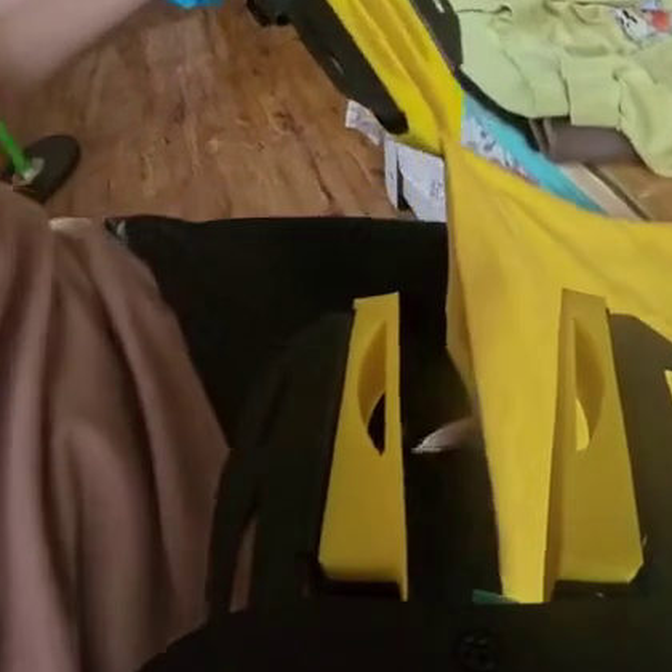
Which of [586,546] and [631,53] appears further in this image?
[631,53]

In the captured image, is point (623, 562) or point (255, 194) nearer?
point (623, 562)

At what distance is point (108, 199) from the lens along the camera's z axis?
163.2 centimetres

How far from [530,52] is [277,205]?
1.014m

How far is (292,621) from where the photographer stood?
0.054 metres

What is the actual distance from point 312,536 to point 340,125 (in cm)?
178.3

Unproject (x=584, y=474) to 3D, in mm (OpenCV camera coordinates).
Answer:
(40, 24, 65)

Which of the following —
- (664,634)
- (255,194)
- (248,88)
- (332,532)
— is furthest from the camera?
(248,88)

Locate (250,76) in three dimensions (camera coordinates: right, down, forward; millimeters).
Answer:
(-468, -1185, 1930)

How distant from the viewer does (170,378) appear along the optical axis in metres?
0.289

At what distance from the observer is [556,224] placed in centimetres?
44.9

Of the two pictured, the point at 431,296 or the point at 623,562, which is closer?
the point at 623,562

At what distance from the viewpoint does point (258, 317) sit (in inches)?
13.21

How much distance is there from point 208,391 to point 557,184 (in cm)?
49.2

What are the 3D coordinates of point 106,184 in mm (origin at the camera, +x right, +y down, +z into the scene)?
(-951, -564, 1680)

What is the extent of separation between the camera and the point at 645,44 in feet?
2.007

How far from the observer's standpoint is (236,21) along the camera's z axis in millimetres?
2325

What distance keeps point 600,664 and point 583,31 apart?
3.077ft

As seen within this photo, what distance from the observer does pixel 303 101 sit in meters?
1.759

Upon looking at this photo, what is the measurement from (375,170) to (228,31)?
160.6cm

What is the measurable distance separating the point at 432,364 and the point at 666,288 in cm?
28.6

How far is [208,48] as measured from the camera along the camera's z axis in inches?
85.38

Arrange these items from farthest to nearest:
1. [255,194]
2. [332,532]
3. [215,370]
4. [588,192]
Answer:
[255,194]
[588,192]
[215,370]
[332,532]
